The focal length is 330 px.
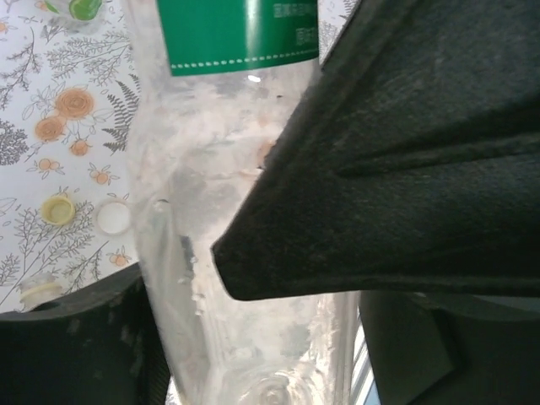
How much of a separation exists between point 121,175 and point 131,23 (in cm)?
20.9

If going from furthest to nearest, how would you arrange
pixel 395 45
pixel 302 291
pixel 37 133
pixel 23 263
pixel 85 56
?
1. pixel 85 56
2. pixel 37 133
3. pixel 23 263
4. pixel 302 291
5. pixel 395 45

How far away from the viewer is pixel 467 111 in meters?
0.046

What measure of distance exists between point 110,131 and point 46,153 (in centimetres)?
7.0

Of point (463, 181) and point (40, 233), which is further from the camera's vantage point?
point (40, 233)

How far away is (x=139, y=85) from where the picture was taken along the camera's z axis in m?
0.407

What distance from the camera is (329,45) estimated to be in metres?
0.494

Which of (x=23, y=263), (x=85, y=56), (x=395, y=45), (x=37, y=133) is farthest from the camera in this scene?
(x=85, y=56)

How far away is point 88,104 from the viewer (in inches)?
15.23

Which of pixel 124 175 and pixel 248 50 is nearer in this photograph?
pixel 248 50

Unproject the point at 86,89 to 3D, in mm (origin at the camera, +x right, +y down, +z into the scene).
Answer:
(-215, -135, 391)

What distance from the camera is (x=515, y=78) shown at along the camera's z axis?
44mm

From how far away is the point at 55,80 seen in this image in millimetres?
385

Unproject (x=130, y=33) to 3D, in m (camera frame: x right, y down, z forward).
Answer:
(-0.176, -0.219, 0.422)

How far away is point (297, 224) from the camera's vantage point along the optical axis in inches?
2.40

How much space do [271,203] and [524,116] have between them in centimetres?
4.0

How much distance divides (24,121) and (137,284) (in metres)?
0.381

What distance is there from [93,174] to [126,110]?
0.088 meters

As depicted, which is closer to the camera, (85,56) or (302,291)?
(302,291)

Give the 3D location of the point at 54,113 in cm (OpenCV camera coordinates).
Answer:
(-24.3, -10.3, 37.5)

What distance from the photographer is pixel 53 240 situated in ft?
1.115

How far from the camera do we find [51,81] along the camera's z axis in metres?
0.384

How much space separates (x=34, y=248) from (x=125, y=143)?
0.480ft
